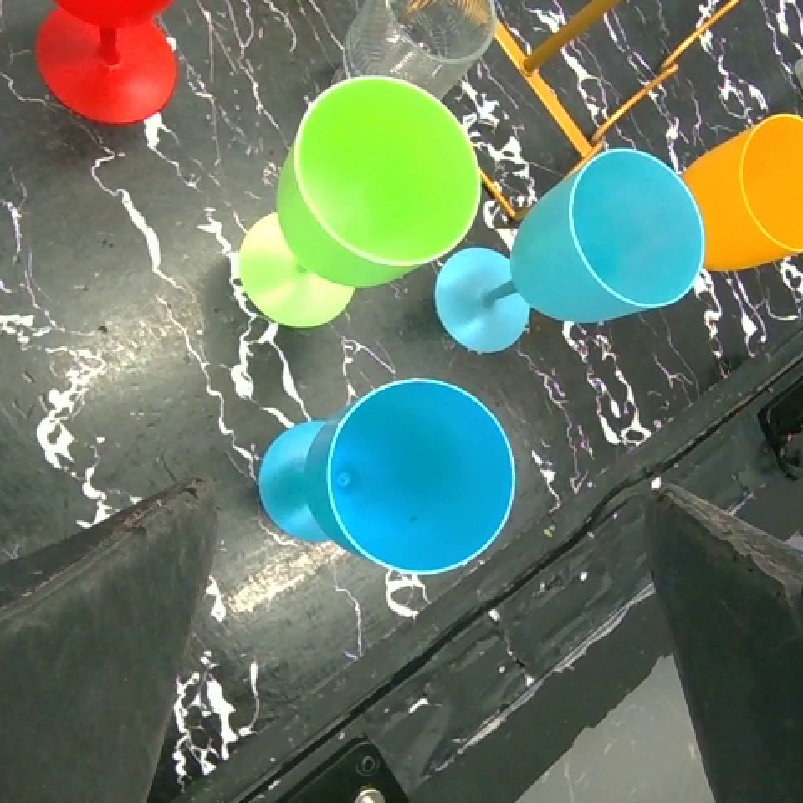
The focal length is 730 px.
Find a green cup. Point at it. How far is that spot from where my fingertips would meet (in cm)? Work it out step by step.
Where the fingertips would meet: pixel (427, 494), depth ≈ 14.9 cm
Green cup: pixel (380, 179), depth ≈ 35.6 cm
Ahead = object depth - fingertip depth = 35.6 - 14.9 = 20.7 cm
Right of the fingertips ≈ -2.6 cm
Down from the fingertips ≈ -13.0 cm
Straight-line distance = √(ahead² + right² + down²) = √(20.7² + (-2.6)² + (-13.0)²) = 24.6 cm
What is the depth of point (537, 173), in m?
0.54
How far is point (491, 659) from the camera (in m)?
0.49
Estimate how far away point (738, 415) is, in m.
0.61
